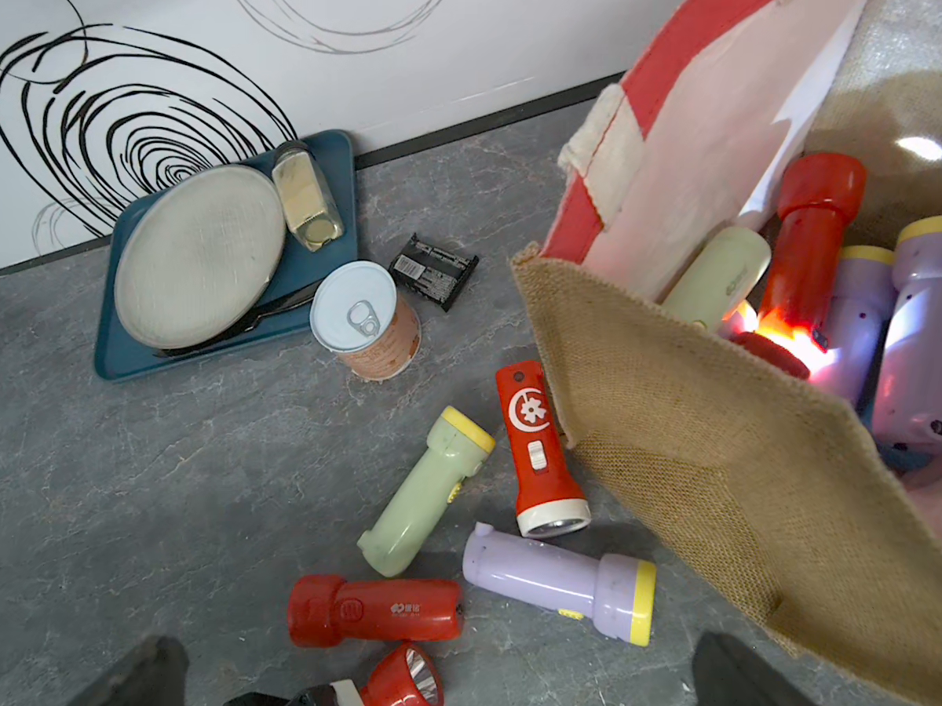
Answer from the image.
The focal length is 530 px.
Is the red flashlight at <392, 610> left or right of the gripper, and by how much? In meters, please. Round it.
Left 0.04m
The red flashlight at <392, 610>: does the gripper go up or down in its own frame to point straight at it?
Down
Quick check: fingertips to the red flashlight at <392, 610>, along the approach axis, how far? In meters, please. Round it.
About 0.18m
